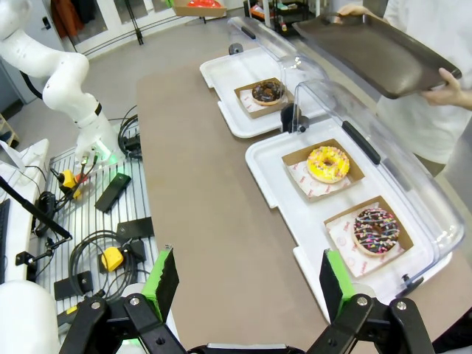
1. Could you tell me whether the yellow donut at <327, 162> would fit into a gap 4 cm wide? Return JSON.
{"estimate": false}
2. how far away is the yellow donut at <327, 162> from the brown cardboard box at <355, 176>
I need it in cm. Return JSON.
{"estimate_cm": 7.1}
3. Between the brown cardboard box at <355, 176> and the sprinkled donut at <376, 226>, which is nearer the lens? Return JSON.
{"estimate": "sprinkled donut"}
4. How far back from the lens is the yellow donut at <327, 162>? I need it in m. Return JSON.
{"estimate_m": 0.573}
